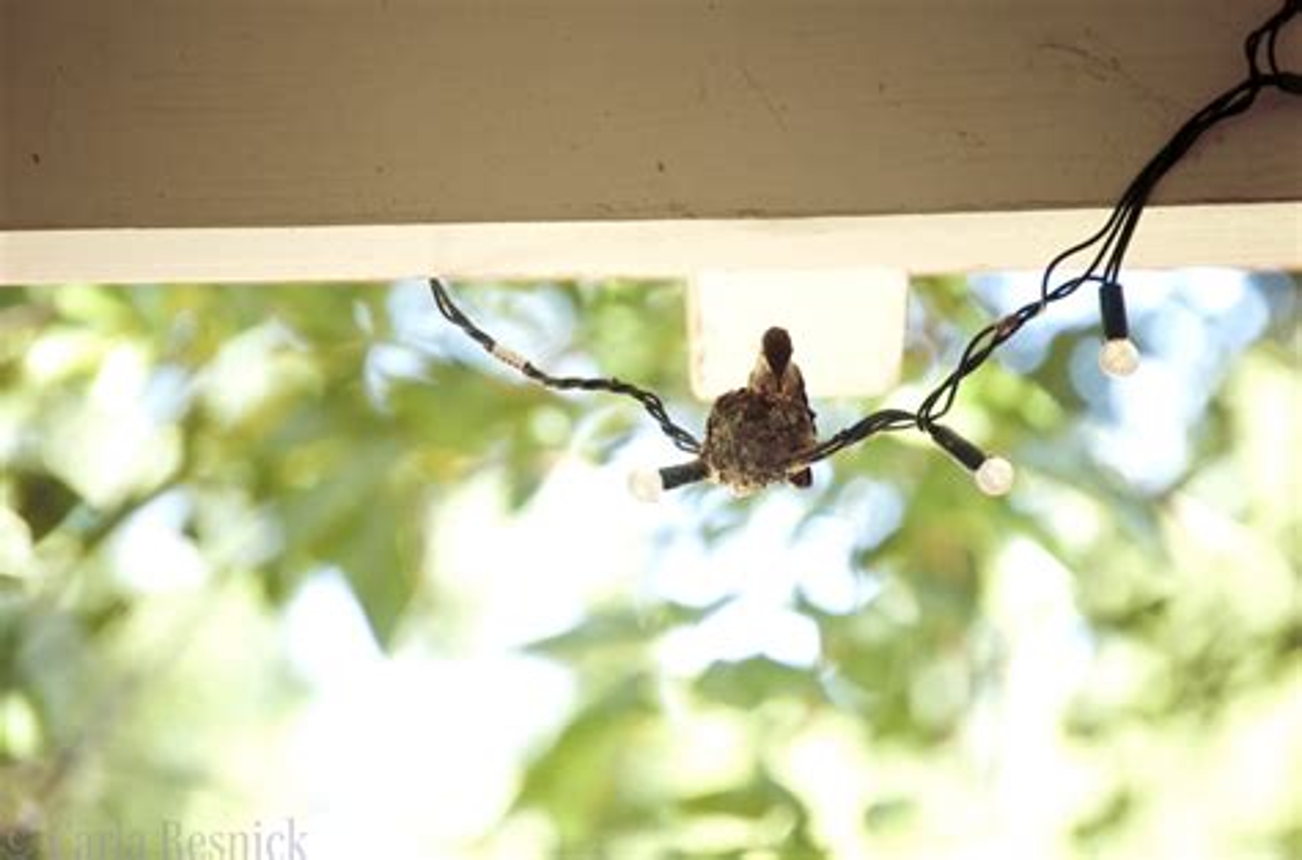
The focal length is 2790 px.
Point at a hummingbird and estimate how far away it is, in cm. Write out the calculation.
Location: (762, 424)
Edges: (737, 493), (789, 336)
Size in the image = √((789 − 737)² + (493 − 336)²) = 165 px
True size ≈ 6.3 cm
Distance = focal length × true size ÷ size in the image = 2790 × 6.3 ÷ 165 = 106.5 cm
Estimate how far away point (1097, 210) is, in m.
0.98
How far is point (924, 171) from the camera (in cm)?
97.9
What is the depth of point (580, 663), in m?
1.44
